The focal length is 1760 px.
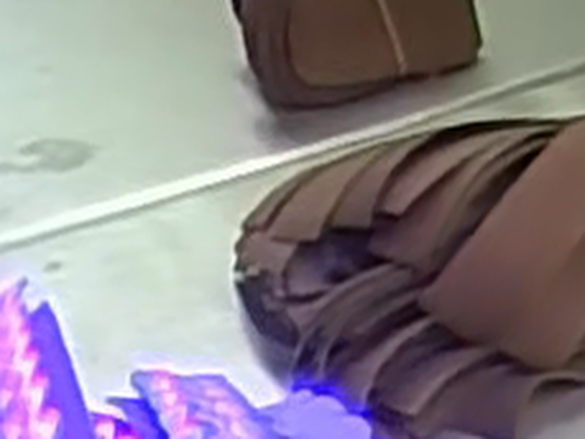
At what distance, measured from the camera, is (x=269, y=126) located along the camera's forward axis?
53.5 centimetres

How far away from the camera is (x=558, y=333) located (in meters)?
0.387

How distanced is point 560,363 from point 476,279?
27 millimetres

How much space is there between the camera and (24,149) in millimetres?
527

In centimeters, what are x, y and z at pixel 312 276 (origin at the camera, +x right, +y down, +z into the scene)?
(0.5, 1.4, 41.9)

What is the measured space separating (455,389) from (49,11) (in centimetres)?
28.9

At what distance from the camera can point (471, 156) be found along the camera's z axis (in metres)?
0.400

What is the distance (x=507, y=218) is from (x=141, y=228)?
13.6 centimetres

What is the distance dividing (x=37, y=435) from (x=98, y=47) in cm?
42.5

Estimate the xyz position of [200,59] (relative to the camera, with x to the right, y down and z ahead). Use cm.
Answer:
(-3.1, -5.3, 58.9)

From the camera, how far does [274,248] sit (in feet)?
1.380

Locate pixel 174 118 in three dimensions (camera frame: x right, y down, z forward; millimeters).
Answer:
(-37, -32, 558)

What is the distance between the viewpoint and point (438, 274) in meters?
0.390

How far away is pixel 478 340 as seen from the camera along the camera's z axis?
0.390 m

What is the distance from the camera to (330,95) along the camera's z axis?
53.0 cm

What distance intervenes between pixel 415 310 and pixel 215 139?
5.56 inches

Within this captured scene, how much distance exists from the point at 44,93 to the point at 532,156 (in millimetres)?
230

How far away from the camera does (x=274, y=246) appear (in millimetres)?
421
